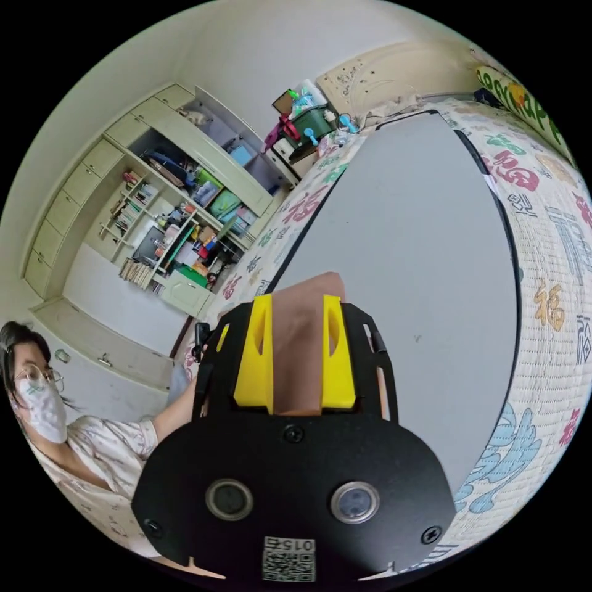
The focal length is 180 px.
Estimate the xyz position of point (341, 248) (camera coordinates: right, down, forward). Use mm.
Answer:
(111, -136, 422)

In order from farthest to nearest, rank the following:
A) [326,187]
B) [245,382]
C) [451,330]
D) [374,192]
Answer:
[326,187] > [374,192] > [451,330] > [245,382]

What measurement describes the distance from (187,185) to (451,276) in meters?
2.775

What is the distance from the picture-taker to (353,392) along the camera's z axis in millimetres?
63

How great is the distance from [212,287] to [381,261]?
2780mm

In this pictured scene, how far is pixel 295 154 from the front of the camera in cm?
150.5

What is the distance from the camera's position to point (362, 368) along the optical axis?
0.234 ft

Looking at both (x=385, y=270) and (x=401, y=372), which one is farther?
(x=385, y=270)

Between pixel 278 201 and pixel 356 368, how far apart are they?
2.988m

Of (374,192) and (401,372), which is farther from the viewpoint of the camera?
(374,192)

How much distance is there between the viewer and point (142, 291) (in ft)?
6.667

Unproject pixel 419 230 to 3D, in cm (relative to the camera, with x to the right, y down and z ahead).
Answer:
(24.6, -14.6, 29.1)

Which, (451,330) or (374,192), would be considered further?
(374,192)

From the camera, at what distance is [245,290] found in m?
0.694

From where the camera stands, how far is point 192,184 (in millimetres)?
1818

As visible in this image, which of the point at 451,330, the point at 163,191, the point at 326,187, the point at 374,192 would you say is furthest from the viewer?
the point at 163,191

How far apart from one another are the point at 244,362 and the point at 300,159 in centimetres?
204.0

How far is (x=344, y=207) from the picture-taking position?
0.508m

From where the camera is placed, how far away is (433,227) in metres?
0.269

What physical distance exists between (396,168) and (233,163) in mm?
2524

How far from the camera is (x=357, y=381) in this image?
66 mm

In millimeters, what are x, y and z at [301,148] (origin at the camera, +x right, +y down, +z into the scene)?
(43, -1623, 1442)

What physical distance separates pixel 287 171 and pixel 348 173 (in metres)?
1.598
